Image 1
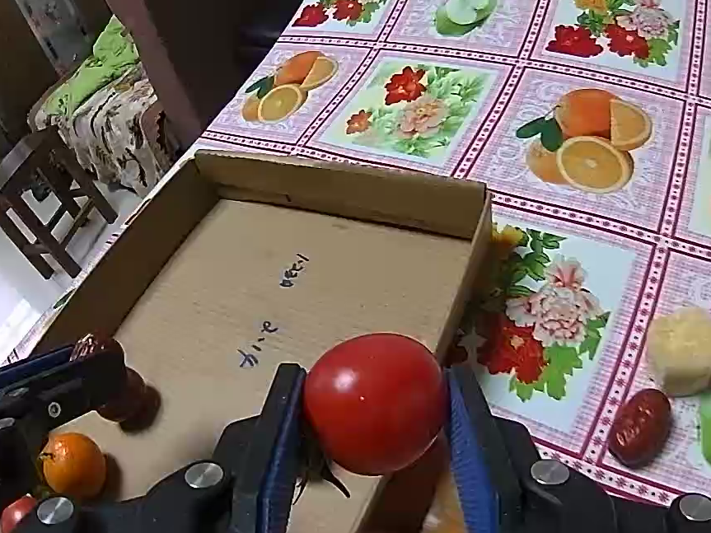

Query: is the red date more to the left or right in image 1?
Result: right
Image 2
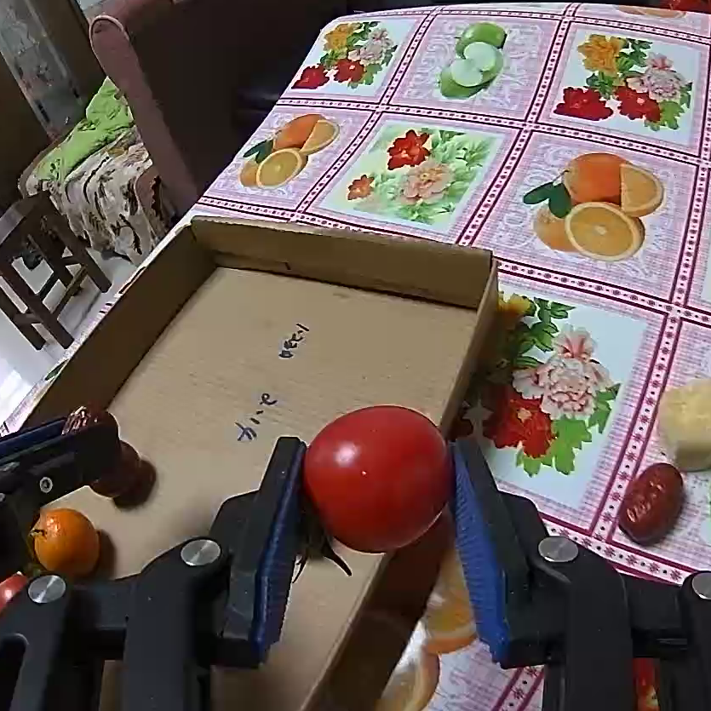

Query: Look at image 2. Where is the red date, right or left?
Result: right
